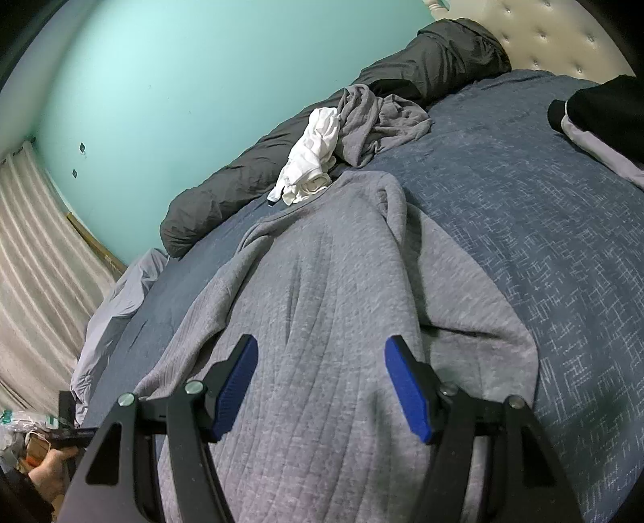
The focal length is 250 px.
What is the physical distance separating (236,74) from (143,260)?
1134 mm

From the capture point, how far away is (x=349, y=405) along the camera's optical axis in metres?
0.154

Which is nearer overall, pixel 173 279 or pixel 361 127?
pixel 361 127

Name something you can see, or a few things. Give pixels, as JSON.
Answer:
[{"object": "cream tufted headboard", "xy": [564, 36]}, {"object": "turquoise wall", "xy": [193, 81]}]

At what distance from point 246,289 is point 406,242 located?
0.276m

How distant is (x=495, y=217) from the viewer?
212 mm

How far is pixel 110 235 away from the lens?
4.592 ft

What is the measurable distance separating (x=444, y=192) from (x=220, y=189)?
0.883 m

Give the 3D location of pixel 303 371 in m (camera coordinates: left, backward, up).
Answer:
(0.014, -0.189, -0.077)

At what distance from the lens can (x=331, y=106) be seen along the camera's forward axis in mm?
737

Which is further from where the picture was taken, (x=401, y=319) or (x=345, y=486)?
(x=401, y=319)

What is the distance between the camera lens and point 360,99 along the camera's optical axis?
0.554m

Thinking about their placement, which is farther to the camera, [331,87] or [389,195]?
[331,87]

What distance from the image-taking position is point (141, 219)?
4.301ft

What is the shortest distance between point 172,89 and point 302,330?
4.589 ft

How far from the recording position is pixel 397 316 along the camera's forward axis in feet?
0.551

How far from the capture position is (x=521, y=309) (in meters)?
0.142

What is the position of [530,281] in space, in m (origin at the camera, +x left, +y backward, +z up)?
(-0.170, -0.147, -0.005)
